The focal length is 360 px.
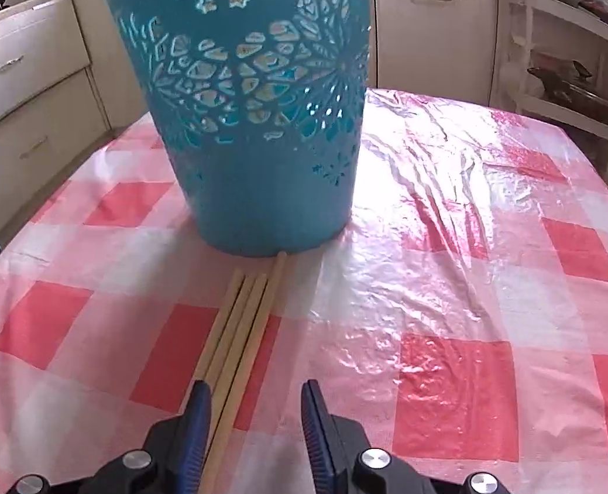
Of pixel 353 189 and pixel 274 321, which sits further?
pixel 353 189

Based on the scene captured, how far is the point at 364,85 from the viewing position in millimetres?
160

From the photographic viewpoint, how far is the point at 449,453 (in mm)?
110

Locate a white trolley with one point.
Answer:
(573, 59)

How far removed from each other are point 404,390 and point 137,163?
0.279m

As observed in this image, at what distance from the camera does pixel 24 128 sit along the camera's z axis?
3.020 ft

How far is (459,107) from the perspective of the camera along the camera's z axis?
0.364m

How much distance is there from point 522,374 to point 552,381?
17 millimetres

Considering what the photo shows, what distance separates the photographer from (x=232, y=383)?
0.445 feet

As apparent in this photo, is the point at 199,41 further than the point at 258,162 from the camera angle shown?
No

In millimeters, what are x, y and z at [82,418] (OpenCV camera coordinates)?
(-95, 72, 121)

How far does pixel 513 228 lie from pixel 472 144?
117 mm

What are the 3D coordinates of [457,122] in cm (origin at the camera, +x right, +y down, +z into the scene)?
(15.8, -13.0, 32.9)

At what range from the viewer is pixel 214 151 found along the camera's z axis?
5.83 inches

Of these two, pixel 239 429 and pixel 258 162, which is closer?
pixel 239 429

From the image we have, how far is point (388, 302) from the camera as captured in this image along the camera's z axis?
16.8cm

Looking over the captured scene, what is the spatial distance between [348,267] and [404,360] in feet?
0.194

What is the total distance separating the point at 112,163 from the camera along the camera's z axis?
295 millimetres
